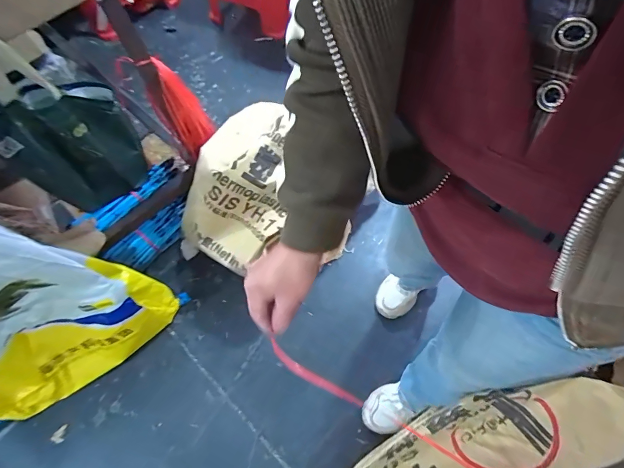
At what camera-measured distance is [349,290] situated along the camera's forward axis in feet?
3.569

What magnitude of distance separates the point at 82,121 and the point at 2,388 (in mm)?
754

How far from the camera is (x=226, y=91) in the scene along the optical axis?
1542 millimetres

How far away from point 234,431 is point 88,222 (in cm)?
70.5

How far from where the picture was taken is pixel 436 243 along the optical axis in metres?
0.313

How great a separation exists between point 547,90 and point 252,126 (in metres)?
0.976

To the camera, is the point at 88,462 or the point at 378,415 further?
the point at 88,462

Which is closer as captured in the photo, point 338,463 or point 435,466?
point 435,466

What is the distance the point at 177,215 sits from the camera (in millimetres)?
1196

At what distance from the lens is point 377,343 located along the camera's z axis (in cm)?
105.2

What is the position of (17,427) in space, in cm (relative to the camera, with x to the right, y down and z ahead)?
(-78.9, 52.0, 108.1)

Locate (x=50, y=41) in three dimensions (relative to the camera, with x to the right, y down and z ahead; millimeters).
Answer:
(-974, -728, 1414)

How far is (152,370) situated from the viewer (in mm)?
1079

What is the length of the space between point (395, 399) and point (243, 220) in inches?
22.73

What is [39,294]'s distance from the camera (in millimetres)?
862

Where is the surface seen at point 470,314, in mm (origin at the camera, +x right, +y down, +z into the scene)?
(224, 113, 507)

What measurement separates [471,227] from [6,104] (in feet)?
2.393

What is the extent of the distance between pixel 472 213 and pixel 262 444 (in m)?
0.924

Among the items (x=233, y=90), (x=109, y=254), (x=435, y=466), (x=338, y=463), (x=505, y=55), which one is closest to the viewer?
(x=505, y=55)

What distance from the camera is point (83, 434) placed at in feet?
3.418

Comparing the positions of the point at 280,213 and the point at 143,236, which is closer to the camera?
the point at 280,213

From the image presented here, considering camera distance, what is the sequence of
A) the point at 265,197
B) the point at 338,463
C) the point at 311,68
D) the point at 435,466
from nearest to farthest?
the point at 311,68, the point at 435,466, the point at 265,197, the point at 338,463

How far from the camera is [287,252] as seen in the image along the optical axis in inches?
14.83
